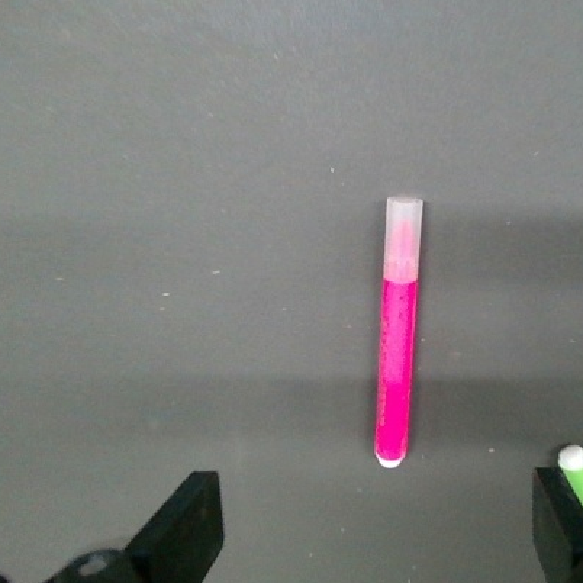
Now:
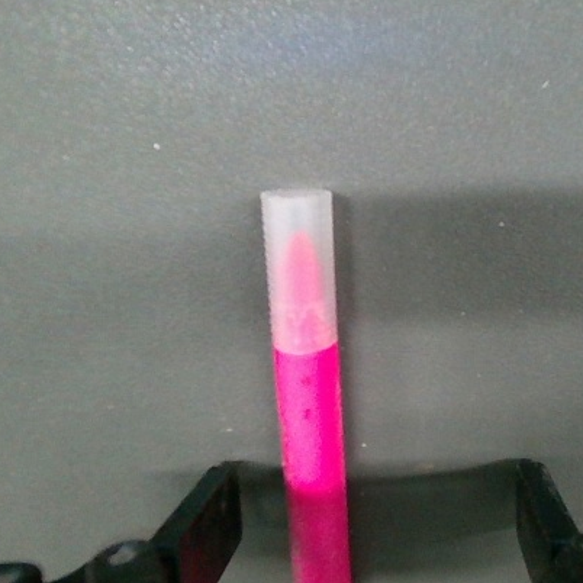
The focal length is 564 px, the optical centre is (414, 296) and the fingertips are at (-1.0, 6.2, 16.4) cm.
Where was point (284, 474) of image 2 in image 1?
[380, 357]
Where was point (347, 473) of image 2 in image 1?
[413, 370]
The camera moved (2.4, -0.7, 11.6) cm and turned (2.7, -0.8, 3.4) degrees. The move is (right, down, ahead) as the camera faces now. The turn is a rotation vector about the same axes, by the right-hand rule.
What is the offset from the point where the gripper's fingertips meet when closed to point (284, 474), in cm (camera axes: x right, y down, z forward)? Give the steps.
In image 1: (380, 357)
Lens distortion: small
Corrected for the turn = (380, 357) rotated by (-2.7, 0.8, -3.4) degrees = (392, 386)
Shift in x = 392 − 284 = 108 px
Pixels from centre = 392 − 414 = -22 px
Depth = (focal length × move right − pixels from centre × move ahead) ÷ shift = (564 × 2.4 − (-22) × 11.6) ÷ 108 = (1353.6 − (-255.2)) ÷ 108 = 1608.8 ÷ 108 = 14.9 cm
Right of the camera = (x − centre x) × depth ÷ focal length = (284 − 414) × 14.9 ÷ 564 = -3.4 cm
Down from the camera = (y − centre y) × depth ÷ focal length = (474 − 296) × 14.9 ÷ 564 = 4.7 cm
From the fingertips = (right, down, depth) − fingertips = (-3.4, 4.7, 14.9) − (-1.0, 6.2, 16.4) = (-2.4, -1.5, -1.5) cm
Between the fingers? maybe
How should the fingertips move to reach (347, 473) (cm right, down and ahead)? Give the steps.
In image 1: (413, 370)
Lens distortion: small
Corrected for the turn = (413, 370) rotated by (-2.7, 0.8, -3.4) degrees = (426, 397)
Shift in x = 426 − 347 = 79 px
Pixels from centre = 426 − 414 = 12 px
Depth = (focal length × move right − pixels from centre × move ahead) ÷ shift = (564 × 2.4 − 12 × 11.6) ÷ 79 = (1353.6 − 139.2) ÷ 79 = 1214.4 ÷ 79 = 15.4 cm
Right of the camera = (x − centre x) × depth ÷ focal length = (347 − 414) × 15.4 ÷ 564 = -1.8 cm
Down from the camera = (y − centre y) × depth ÷ focal length = (473 − 296) × 15.4 ÷ 564 = 4.8 cm
From the fingertips = (right, down, depth) − fingertips = (-1.8, 4.8, 15.4) − (-1.0, 6.2, 16.4) = (-0.8, -1.4, -1.0) cm
Between the fingers? maybe
